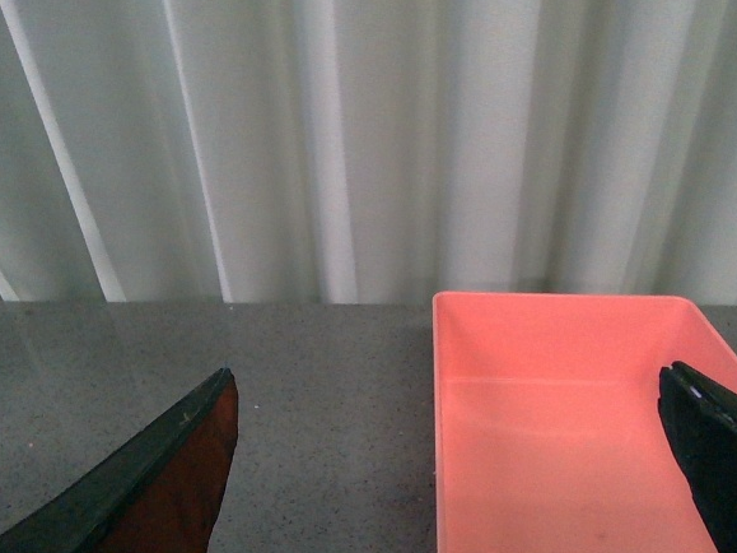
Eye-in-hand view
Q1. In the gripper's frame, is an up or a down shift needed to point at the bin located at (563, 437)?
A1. down

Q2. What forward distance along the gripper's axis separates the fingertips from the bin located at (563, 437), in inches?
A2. 9.8 in

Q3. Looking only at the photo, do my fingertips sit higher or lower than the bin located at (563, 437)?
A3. higher

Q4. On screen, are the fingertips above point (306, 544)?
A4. yes

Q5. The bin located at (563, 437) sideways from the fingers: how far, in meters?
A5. right 0.146 m

